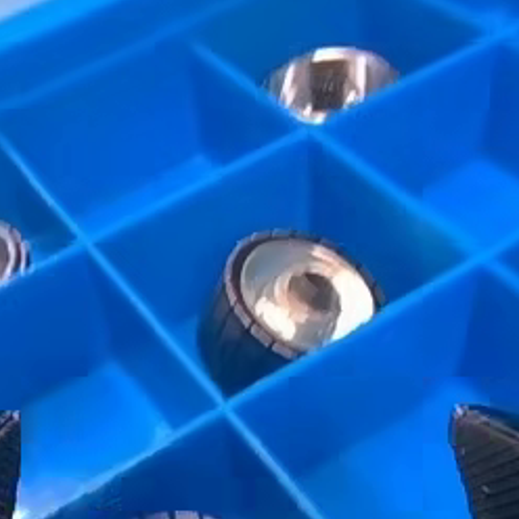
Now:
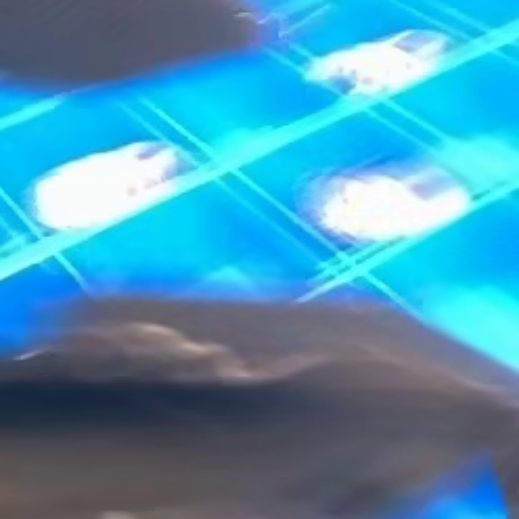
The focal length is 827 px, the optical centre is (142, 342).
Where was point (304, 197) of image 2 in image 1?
[225, 282]
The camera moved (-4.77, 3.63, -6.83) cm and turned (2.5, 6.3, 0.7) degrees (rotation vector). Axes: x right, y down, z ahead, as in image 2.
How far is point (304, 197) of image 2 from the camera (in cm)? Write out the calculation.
Same point in image 1: (225, 282)
Lens distortion: small
With the camera's turn undone = (225, 282) rotated by (-2.5, -6.3, -0.7) degrees = (133, 318)
Disparity in x = 133 - 304 = -171 px
Pixels from centre = 133 - 142 = -9 px
Depth = (focal length * move right - pixels from centre * move ahead) / disparity = (827 * (-4.77) - (-9) * (-6.83)) / (-171) = (-3944.79 - 61.47) / (-171) = -4006.26 / (-171) = 23.4 cm
